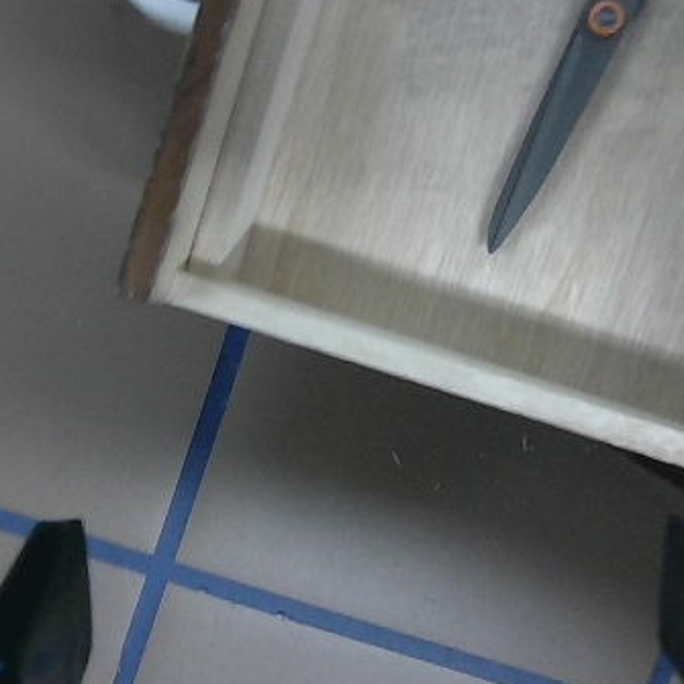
In this camera frame, the fingers aim at the white bar handle at [164, 9] once they move up.
Moving straight along its axis, the tool tip reaches the level of the white bar handle at [164, 9] after 13.9cm.
To bring the tool in line with the white bar handle at [164, 9], nudge it left.
